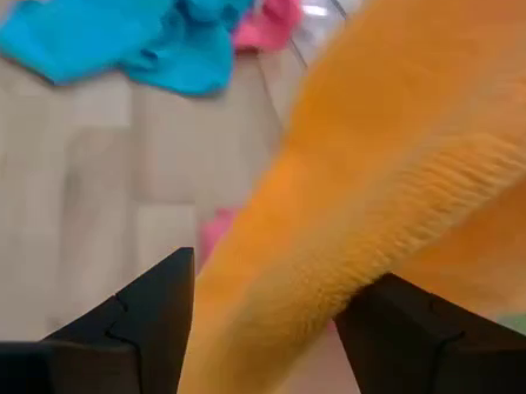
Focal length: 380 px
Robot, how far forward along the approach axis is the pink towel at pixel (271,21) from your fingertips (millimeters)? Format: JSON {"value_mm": 349}
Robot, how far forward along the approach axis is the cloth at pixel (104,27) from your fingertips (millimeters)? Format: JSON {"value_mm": 287}
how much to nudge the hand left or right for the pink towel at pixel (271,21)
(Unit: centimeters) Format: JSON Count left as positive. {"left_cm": -3.1}
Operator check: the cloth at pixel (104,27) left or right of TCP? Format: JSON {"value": "left"}
